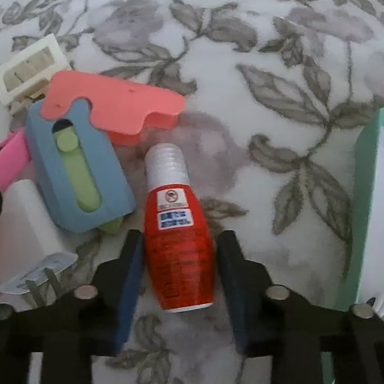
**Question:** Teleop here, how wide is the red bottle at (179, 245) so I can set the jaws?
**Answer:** That'd be about 0.027 m.

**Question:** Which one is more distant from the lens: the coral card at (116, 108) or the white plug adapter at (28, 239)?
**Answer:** It's the coral card.

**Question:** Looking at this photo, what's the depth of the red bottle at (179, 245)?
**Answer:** It's 0.109 m away.

